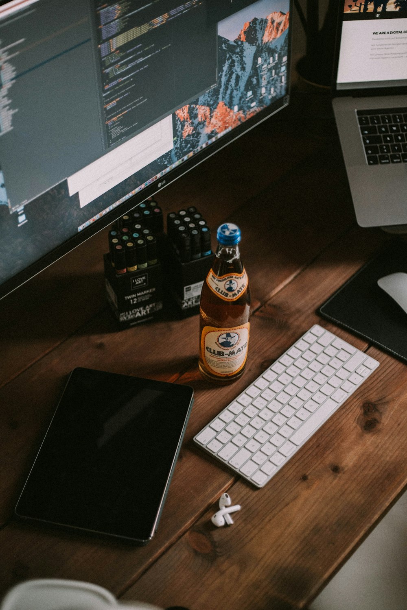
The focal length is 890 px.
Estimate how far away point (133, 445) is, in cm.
115.3
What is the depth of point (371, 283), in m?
1.363
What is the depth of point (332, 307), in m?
1.331
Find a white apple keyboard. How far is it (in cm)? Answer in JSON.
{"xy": [285, 405], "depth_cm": 120.5}
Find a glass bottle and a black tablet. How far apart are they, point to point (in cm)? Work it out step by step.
Glass bottle: at (225, 312), depth ≈ 119.4 cm
Black tablet: at (108, 454), depth ≈ 114.3 cm
Offset across the image ≈ 23.7 cm
Depth offset = 119.4 - 114.3 = 5.1 cm
Total distance = √(offset across the image² + depth offset²) = √(23.7² + 5.1²) = 24.2 cm
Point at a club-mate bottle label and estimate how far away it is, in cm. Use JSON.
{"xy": [225, 349], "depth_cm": 118.7}
